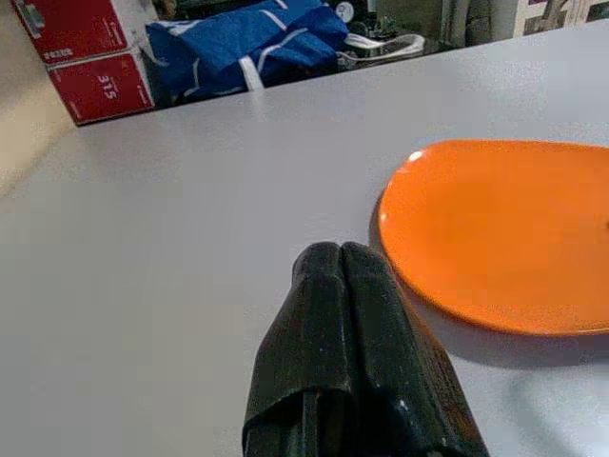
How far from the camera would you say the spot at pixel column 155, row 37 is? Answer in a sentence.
From the look of it, the spot at pixel column 155, row 37 is 67.2 centimeters from the camera.
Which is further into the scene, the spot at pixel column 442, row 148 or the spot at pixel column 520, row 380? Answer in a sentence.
Of the spot at pixel column 442, row 148 and the spot at pixel column 520, row 380, the more distant from the viewpoint is the spot at pixel column 442, row 148.
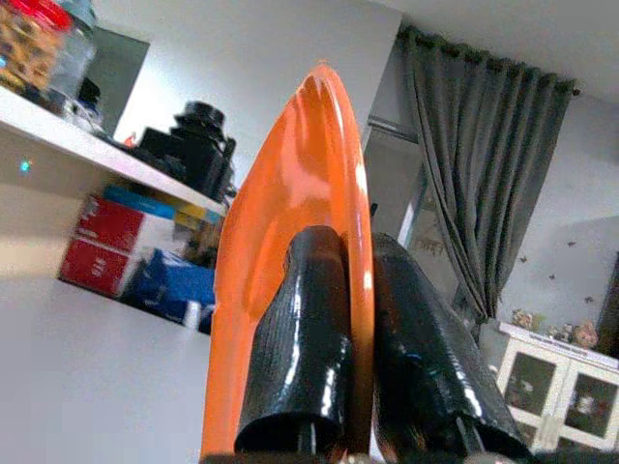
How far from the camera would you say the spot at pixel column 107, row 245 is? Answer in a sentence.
From the look of it, the spot at pixel column 107, row 245 is 88.1 centimeters from the camera.
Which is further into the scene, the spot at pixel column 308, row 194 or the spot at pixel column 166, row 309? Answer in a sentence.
Of the spot at pixel column 308, row 194 and the spot at pixel column 166, row 309, the more distant from the viewpoint is the spot at pixel column 166, row 309.
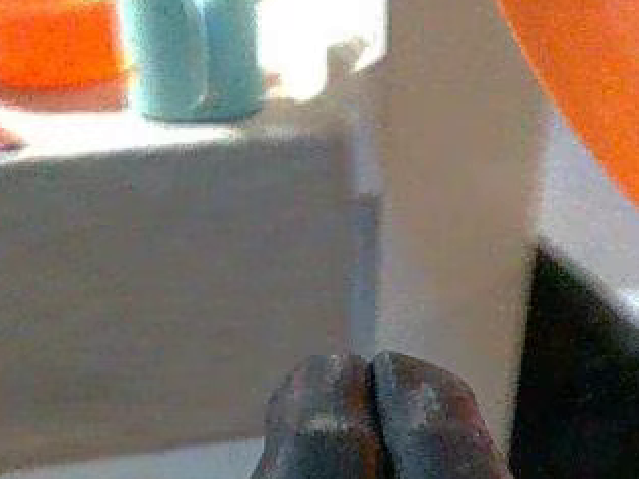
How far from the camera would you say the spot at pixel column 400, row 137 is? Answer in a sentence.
From the look of it, the spot at pixel column 400, row 137 is 39.9 centimeters from the camera.
